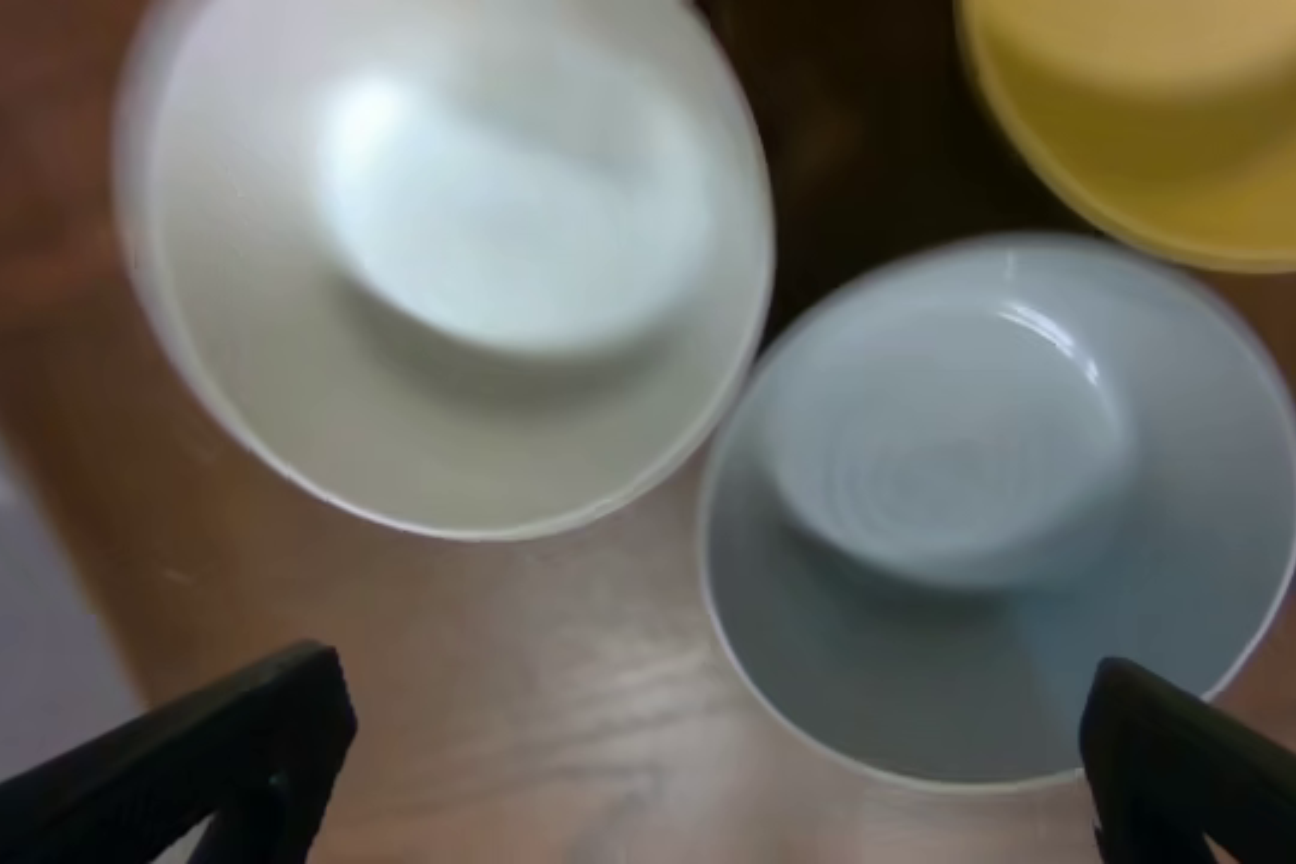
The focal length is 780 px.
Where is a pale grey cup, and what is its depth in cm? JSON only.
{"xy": [1002, 507], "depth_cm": 20.3}
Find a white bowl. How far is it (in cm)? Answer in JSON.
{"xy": [447, 214], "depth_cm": 18.9}
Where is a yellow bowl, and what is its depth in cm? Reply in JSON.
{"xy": [1278, 169], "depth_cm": 16.7}
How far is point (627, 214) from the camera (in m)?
0.188
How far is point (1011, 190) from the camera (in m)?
0.183
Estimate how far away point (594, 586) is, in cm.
21.5
